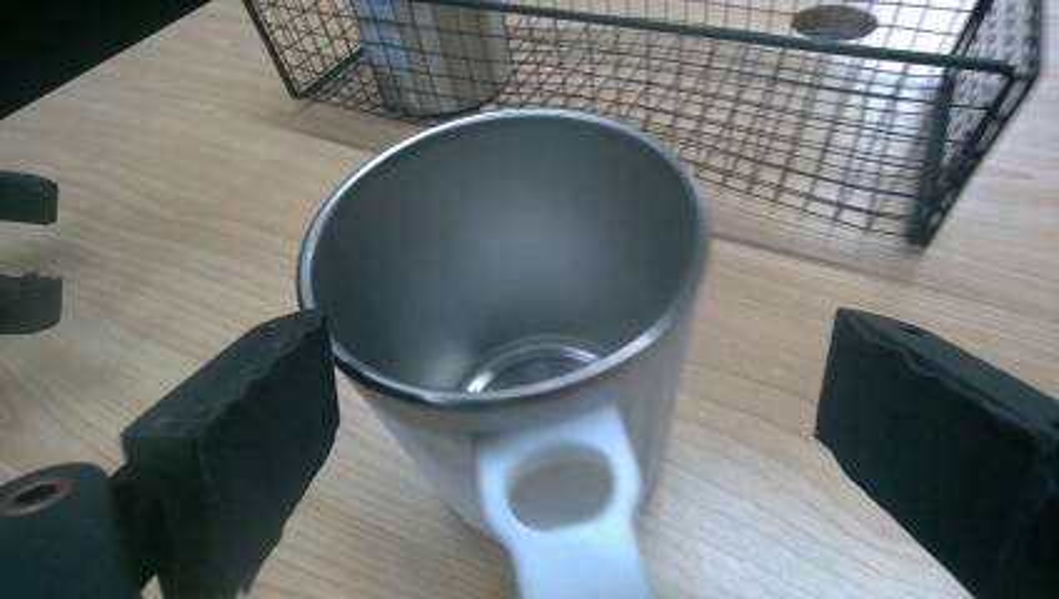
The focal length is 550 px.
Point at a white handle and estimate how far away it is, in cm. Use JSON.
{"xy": [560, 485], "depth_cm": 9.9}
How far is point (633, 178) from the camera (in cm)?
13.8
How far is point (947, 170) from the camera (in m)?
0.199
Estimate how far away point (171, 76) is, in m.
0.434
